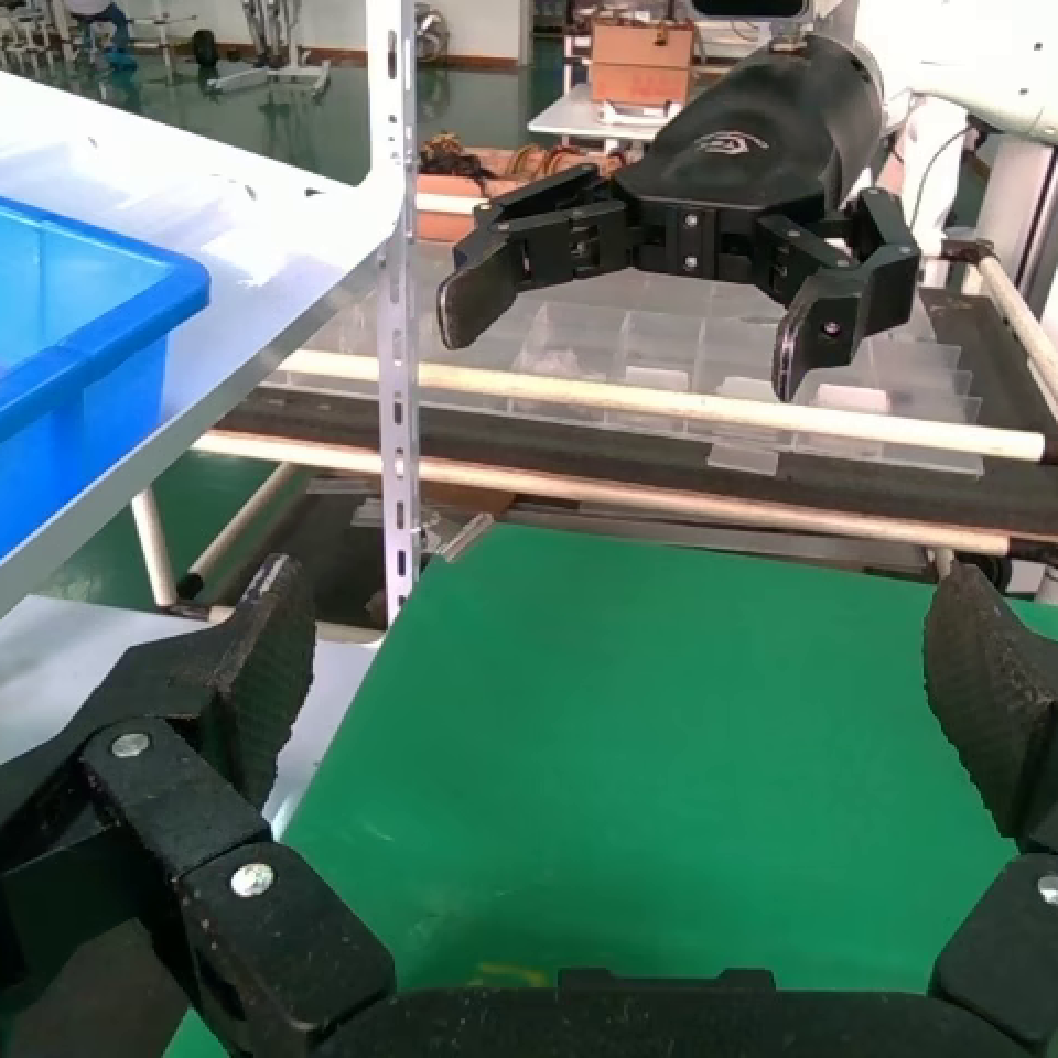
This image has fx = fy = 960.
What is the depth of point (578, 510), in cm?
105.2
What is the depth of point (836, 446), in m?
1.02
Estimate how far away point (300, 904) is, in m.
0.08
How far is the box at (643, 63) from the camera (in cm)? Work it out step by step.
Real size ≈ 27.0 cm
Edge pixels: (591, 62), (690, 65)
Apparent size = √((690 - 591)² + (65 - 62)²) = 99 px
Depth = focal length · real size / apparent size = 960 · 27.0 / 99 = 261.8 cm
